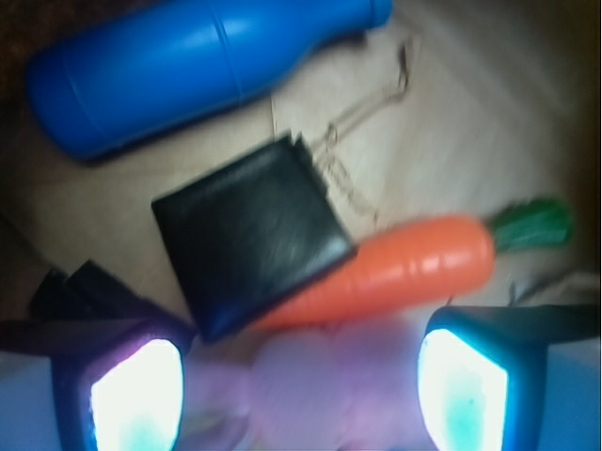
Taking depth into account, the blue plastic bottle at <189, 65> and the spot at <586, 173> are 17.0 cm apart.
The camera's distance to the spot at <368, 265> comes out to 10.8 cm.
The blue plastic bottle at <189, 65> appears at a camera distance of 8.7 cm.
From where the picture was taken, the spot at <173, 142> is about 10.7 cm away.
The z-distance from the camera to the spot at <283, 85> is 11.1 cm.
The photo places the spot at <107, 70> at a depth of 8.4 cm.
